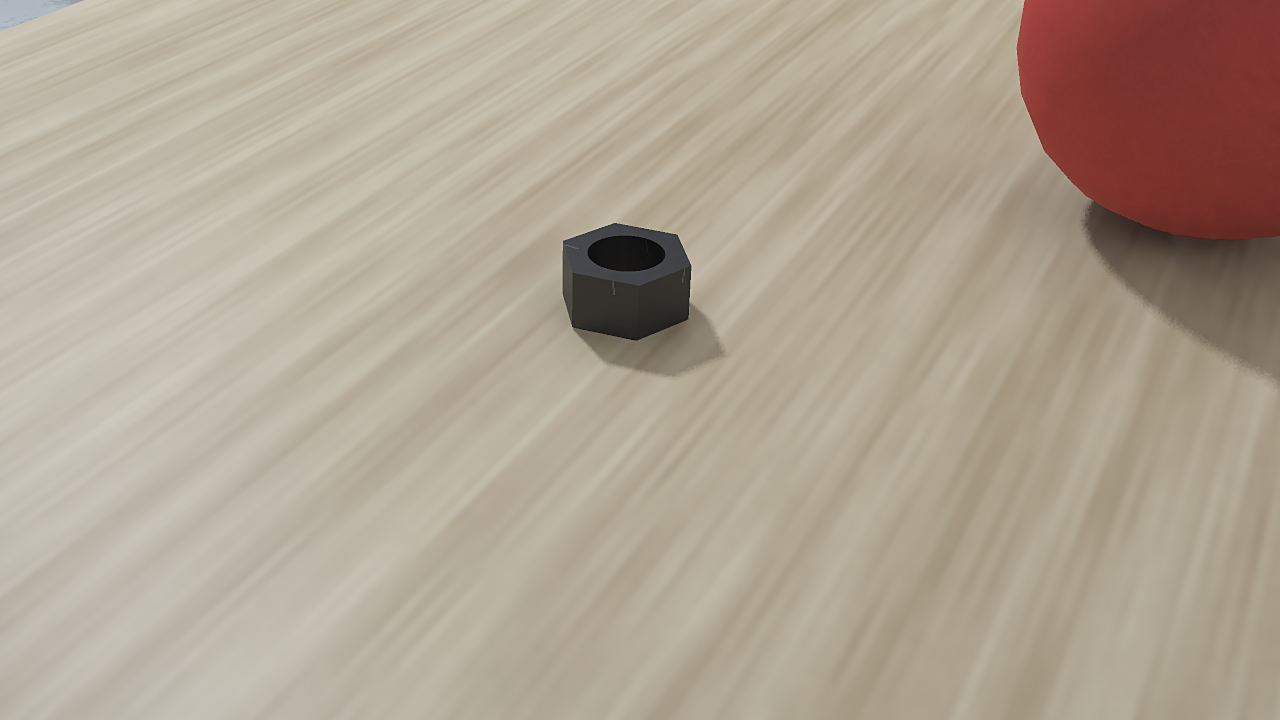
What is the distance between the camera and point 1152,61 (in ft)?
0.799

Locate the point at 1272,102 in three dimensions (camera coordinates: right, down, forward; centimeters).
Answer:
(10.0, -4.1, 23.9)

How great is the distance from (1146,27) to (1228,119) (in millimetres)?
20

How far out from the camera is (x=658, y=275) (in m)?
0.239

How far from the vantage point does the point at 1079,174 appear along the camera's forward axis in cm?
26.8

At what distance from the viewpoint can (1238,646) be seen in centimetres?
18.4

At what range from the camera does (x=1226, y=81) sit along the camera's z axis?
23.9cm

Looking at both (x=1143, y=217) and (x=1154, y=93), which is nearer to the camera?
(x=1154, y=93)

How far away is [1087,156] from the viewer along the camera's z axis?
0.261 m

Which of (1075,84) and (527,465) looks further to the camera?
(1075,84)

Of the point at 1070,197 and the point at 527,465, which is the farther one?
the point at 1070,197

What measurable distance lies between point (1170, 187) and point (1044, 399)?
0.166 feet

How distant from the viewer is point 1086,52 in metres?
0.252

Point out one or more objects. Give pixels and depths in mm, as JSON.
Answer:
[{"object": "nut", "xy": [621, 292], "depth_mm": 237}]

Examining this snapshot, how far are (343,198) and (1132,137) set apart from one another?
0.462 feet

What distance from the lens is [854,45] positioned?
0.363 meters

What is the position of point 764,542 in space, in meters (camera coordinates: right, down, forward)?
(0.016, 0.024, 0.198)

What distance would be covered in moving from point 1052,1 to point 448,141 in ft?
0.395
